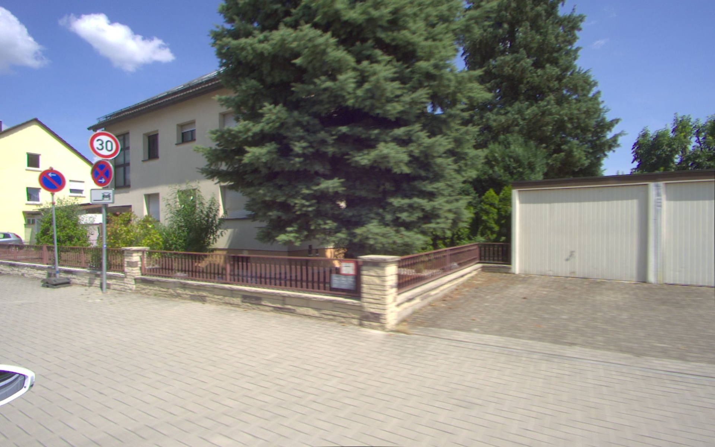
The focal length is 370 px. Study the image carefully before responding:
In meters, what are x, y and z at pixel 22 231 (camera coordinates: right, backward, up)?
(-27.41, -29.84, -0.09)

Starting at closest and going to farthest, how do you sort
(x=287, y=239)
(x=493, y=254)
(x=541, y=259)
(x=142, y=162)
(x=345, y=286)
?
1. (x=345, y=286)
2. (x=287, y=239)
3. (x=541, y=259)
4. (x=493, y=254)
5. (x=142, y=162)

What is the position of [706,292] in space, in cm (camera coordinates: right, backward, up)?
(685, -719, -119)

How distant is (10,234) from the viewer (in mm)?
25671

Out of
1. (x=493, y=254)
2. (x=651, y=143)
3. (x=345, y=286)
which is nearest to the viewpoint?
(x=345, y=286)

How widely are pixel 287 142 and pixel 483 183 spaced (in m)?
8.44

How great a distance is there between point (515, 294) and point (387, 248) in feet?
9.66

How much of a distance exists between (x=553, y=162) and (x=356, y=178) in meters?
9.41

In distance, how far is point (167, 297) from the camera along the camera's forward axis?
25.3 ft

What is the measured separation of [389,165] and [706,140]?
3349 centimetres

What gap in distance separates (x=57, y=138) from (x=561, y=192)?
3925cm

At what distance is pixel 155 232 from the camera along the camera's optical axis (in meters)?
10.4

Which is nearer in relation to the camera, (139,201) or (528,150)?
(528,150)

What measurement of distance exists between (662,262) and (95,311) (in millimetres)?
11483

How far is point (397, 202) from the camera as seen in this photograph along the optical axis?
672cm

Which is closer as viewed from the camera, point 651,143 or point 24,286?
point 24,286

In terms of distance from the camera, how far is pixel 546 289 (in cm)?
775

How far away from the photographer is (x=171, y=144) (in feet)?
52.8

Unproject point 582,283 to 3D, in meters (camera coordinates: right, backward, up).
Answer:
(5.15, -8.39, -1.17)

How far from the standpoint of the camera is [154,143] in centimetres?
1752

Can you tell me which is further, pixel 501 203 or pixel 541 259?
pixel 501 203

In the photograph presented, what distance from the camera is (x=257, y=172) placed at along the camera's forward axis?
774cm

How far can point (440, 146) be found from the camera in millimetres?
6504
